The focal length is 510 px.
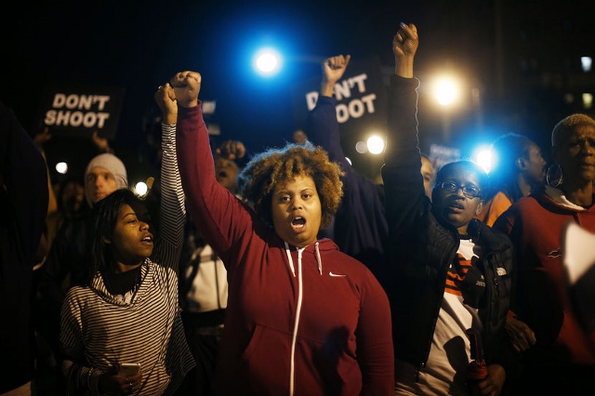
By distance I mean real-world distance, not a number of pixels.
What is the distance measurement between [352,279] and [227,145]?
9.60 feet

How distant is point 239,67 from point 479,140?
625cm

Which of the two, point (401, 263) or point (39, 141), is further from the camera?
point (39, 141)

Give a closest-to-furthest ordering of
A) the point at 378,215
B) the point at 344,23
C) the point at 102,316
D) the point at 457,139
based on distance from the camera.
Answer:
1. the point at 102,316
2. the point at 378,215
3. the point at 344,23
4. the point at 457,139

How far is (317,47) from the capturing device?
12.3 meters

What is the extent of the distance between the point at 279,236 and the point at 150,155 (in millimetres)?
3455

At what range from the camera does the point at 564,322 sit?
311 cm

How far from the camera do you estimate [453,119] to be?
49.9 feet

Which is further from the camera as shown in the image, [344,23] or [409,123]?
[344,23]

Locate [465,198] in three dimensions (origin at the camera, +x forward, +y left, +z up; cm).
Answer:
(321, -106, 0)

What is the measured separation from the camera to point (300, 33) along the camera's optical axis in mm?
12188

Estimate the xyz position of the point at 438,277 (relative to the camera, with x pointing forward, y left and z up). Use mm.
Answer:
(2924, -814, -459)

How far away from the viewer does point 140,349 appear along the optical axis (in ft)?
8.91

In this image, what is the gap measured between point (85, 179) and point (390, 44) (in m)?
8.65

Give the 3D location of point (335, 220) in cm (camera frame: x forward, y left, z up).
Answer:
(362, -27, -16)

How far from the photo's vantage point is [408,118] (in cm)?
306

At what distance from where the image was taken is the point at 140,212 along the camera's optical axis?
9.98ft

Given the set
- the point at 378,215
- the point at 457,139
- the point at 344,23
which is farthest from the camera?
the point at 457,139

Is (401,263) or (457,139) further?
(457,139)

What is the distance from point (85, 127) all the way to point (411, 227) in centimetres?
485

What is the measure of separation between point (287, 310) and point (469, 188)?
150 centimetres

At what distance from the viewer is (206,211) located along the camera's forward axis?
100 inches

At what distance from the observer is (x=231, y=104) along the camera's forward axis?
40.4 feet
